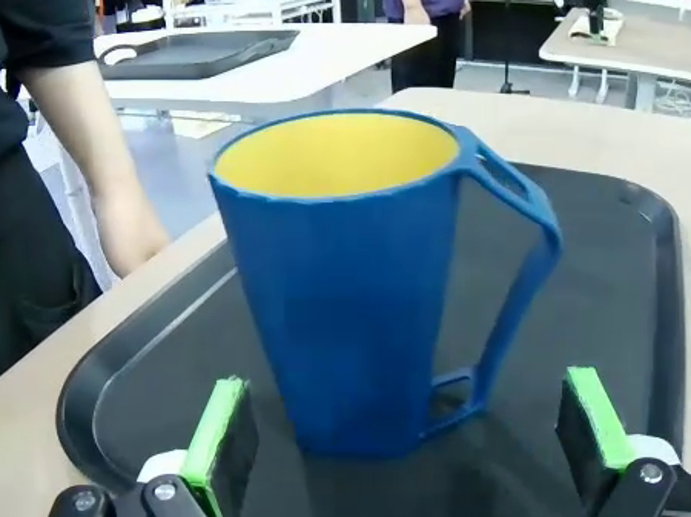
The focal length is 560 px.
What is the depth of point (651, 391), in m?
0.23
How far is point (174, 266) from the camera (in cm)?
34.1
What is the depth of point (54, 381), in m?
0.24
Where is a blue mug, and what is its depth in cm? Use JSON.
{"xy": [369, 287], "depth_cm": 15.4}
